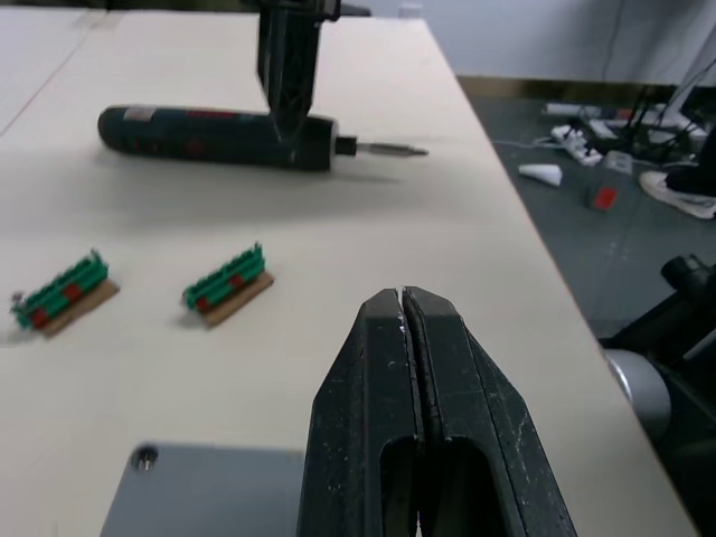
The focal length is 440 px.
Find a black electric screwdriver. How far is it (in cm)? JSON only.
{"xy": [317, 145], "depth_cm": 27.3}
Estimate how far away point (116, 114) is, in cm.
29.4
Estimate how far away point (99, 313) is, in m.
0.22
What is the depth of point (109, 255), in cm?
24.4
